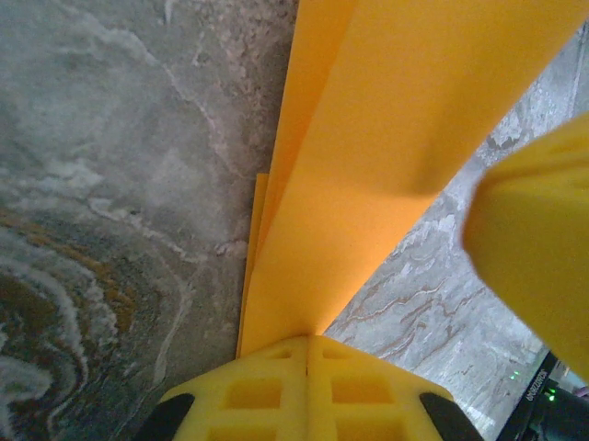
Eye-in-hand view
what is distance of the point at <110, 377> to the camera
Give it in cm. The depth is 6.1 cm.
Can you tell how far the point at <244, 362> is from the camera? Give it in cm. 7.5 cm.
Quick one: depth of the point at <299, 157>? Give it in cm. The camera is 6.2 cm from the point at <299, 157>.
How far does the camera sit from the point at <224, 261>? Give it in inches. I'd estimate 2.8 in.
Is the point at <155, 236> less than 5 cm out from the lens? No.
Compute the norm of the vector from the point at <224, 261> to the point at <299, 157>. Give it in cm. The distance is about 2.6 cm.
